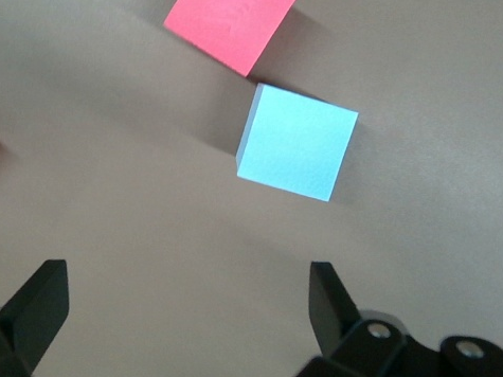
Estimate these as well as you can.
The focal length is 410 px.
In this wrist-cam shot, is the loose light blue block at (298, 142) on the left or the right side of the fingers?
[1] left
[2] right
2
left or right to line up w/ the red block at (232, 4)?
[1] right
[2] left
1
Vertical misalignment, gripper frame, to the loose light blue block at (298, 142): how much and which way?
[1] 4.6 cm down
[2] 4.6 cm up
2
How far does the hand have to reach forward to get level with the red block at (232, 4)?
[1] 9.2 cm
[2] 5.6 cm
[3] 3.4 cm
1
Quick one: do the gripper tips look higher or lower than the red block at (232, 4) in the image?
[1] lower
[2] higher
1
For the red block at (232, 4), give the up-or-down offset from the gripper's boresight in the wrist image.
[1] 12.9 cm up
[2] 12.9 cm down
1
